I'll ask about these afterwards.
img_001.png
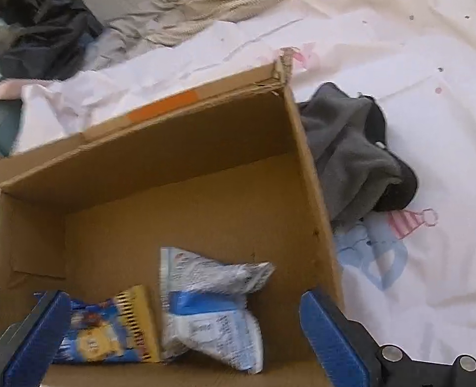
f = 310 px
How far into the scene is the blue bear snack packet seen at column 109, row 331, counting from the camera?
0.243 m.
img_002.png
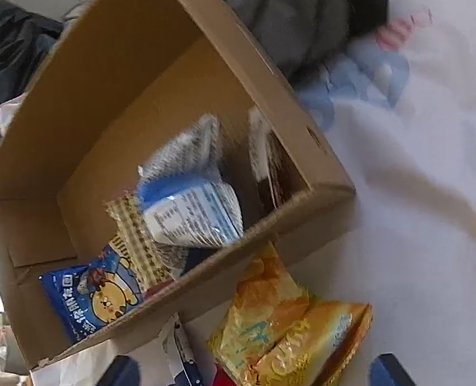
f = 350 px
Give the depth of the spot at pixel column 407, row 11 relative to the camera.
0.212 m.
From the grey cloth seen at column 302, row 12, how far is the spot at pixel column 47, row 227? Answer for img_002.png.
0.317 m.
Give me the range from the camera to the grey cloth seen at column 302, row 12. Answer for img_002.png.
0.232 m.
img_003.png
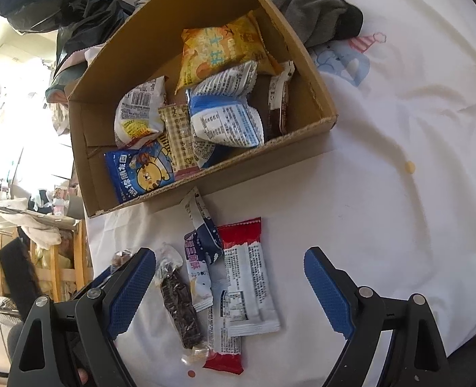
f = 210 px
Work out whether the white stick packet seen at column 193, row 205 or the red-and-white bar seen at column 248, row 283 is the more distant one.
The white stick packet.
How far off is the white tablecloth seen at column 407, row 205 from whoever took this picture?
0.126 m.
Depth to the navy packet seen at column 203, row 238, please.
0.201 m.
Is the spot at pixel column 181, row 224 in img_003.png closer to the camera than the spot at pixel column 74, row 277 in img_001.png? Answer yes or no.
Yes.
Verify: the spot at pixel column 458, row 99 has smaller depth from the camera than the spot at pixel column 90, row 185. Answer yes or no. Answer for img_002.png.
Yes.
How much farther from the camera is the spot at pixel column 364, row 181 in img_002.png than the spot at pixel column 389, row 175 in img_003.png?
0.060 m.
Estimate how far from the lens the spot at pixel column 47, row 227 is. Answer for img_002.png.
0.331 m.
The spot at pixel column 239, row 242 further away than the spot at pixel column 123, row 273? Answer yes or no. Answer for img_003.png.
Yes.
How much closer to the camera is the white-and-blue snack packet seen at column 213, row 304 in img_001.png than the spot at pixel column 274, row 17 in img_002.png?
0.038 m.
